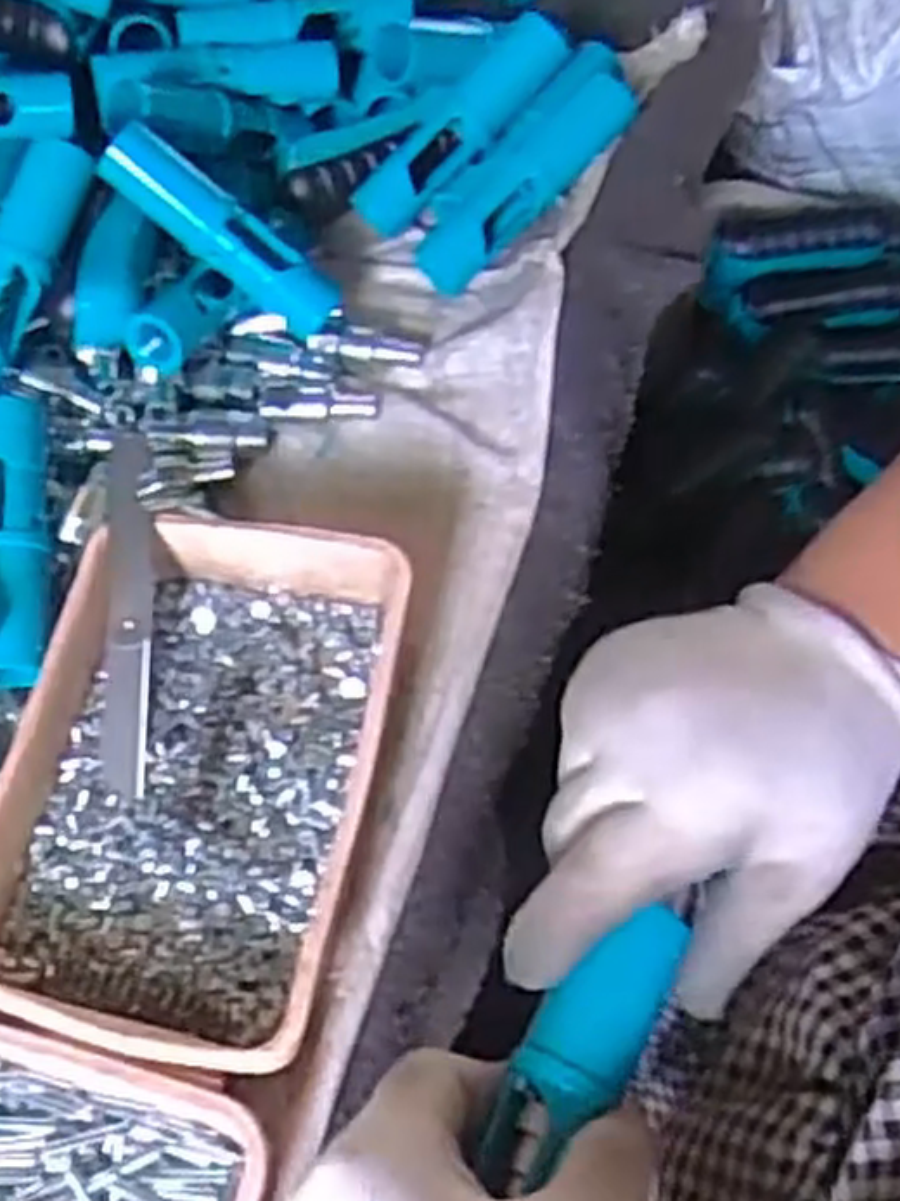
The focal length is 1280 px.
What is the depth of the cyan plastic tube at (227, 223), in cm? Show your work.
Endpoints: (111, 142), (326, 321)
Physical span ~ 12.7 cm
Span in the image = sqrt((326 - 111)**2 + (321 - 142)**2) = 280 px
Depth = focal length * physical span / span in the image = 1280 * 12.7 / 280 = 58.1 cm
